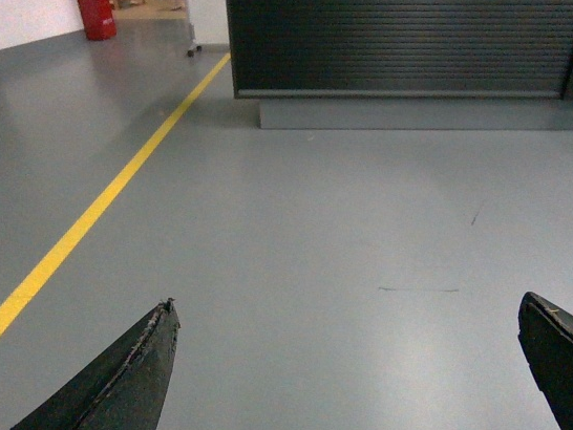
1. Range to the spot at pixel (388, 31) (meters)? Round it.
1.6 metres
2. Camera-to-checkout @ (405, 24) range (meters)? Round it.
1.6 metres
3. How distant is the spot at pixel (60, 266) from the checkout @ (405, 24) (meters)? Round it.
1.4 metres
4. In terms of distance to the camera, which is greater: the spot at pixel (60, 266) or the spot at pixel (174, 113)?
the spot at pixel (174, 113)
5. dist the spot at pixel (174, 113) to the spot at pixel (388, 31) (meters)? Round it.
1.1 metres
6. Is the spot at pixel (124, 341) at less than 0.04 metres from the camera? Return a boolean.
false
